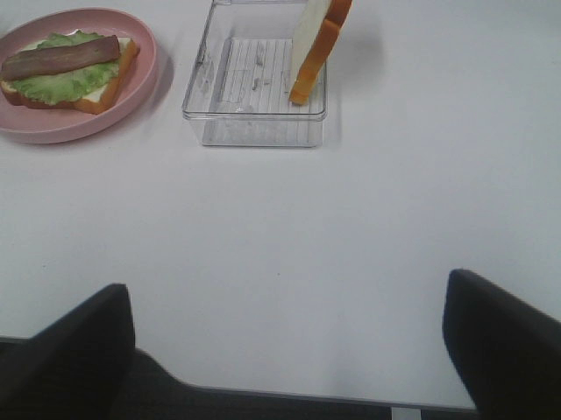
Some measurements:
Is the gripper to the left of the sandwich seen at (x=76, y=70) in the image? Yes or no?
no
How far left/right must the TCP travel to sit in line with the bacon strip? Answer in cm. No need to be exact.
left: 23 centimeters
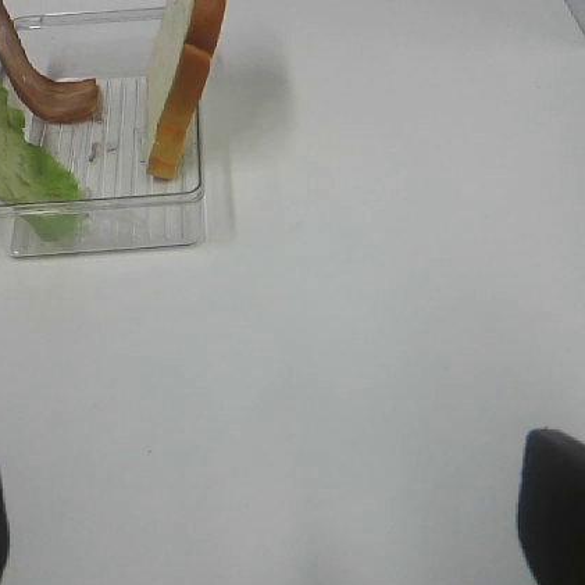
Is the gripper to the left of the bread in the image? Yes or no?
no
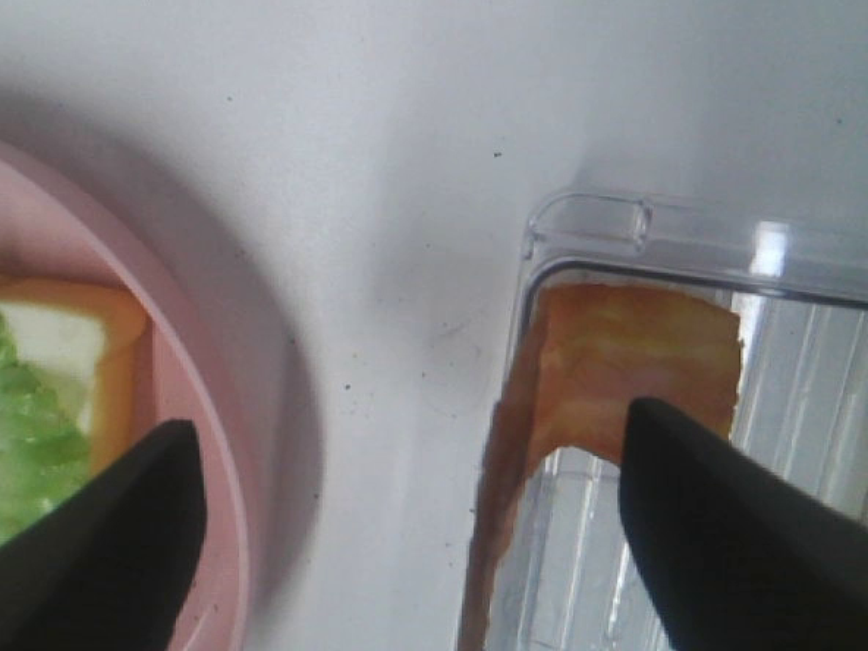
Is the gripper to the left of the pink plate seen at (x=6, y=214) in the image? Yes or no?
no
